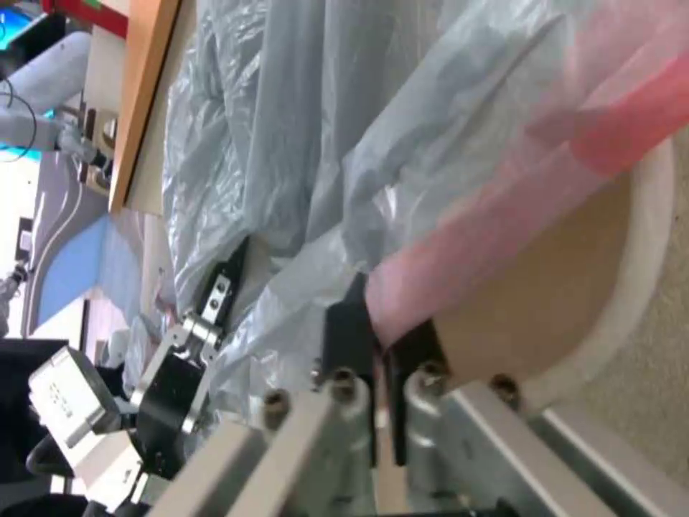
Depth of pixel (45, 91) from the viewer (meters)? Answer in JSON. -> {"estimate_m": 1.37}
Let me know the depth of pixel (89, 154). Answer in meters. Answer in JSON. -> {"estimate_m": 1.65}
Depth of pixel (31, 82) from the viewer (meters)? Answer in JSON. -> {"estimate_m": 1.34}
